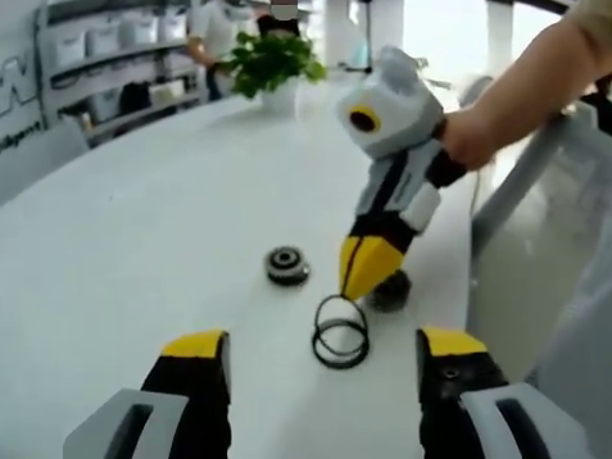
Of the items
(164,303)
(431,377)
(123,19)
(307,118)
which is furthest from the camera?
(123,19)

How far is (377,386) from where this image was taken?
171 mm

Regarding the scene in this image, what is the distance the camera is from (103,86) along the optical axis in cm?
173.9

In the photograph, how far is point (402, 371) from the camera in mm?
178

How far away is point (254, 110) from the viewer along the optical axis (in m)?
0.940

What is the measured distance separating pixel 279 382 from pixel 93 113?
2.391 meters

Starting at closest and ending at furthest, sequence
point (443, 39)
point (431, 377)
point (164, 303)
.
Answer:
point (431, 377)
point (164, 303)
point (443, 39)

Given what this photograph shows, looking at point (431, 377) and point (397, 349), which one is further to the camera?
point (397, 349)

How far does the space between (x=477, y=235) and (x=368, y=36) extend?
2.076 meters

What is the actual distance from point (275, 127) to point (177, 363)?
2.363 ft

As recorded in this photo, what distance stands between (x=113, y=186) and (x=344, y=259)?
0.533m

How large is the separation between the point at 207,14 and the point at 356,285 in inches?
65.63

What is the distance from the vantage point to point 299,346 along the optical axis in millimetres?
204

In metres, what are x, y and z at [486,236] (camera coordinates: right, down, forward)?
(0.243, 0.014, 0.311)

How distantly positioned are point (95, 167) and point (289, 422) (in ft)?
2.672

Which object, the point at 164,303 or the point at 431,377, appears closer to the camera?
the point at 431,377

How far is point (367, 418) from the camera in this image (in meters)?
0.151

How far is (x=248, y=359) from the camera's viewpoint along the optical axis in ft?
0.641

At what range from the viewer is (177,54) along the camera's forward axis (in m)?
2.194

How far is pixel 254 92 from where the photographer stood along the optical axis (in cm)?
80.3

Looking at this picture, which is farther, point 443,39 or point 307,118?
point 443,39

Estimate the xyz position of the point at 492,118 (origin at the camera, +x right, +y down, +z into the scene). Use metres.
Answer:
(0.178, -0.103, 0.201)

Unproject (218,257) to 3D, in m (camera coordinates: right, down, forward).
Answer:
(-0.098, 0.032, 0.296)
